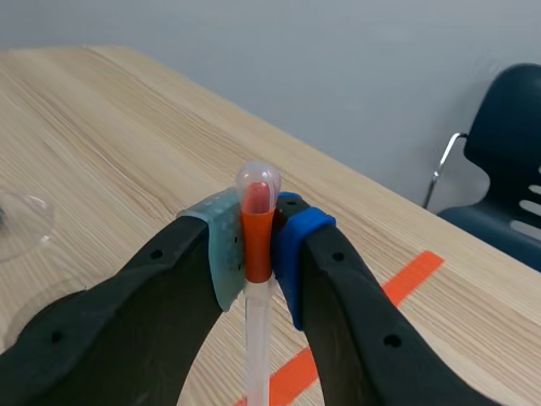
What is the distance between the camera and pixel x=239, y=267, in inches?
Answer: 4.3 inches or so.
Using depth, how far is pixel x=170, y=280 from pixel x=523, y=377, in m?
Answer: Approximately 0.296 meters.
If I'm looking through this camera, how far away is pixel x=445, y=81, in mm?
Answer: The camera is 884 millimeters from pixel x=445, y=81.
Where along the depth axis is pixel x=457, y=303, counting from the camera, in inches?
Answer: About 13.0 inches.
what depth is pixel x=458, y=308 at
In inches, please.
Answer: Its depth is about 12.8 inches.
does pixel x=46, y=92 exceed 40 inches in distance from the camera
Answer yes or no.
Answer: no
